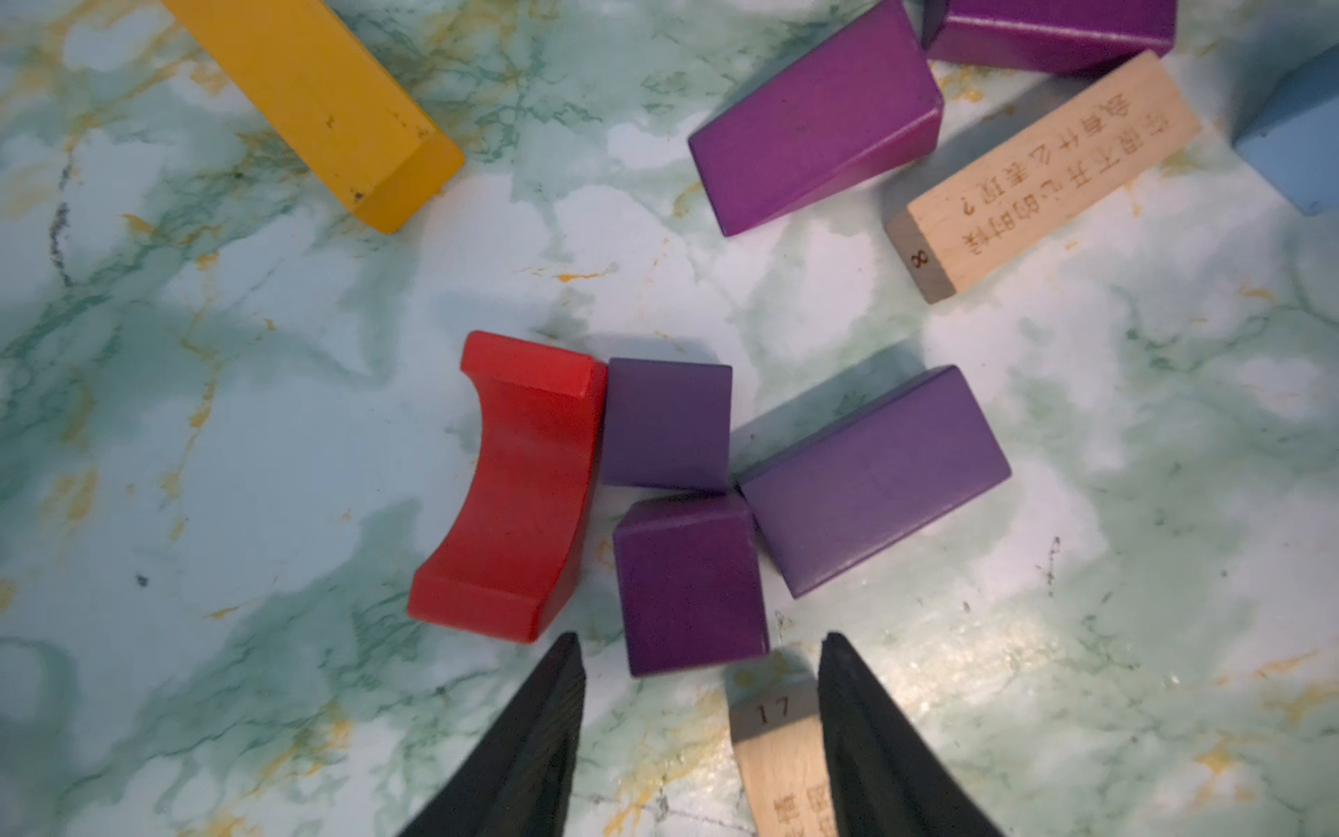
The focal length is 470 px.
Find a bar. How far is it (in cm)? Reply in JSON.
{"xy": [870, 481], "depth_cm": 11.4}
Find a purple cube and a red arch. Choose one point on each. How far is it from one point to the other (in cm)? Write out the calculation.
Purple cube: at (688, 579), depth ≈ 9.9 cm
Red arch: at (515, 485), depth ≈ 11.5 cm
Difference in the image plane ≈ 4.5 cm
Depth difference = 11.5 - 9.9 = 1.6 cm
Distance = sqrt(difference in the image plane^2 + depth difference^2) = sqrt(4.5^2 + 1.6^2) = 4.8 cm
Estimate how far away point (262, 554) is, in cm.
12.6
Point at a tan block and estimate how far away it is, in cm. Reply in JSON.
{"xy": [779, 752], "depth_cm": 11.0}
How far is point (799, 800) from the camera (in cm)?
11.0
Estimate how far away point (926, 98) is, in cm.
11.1
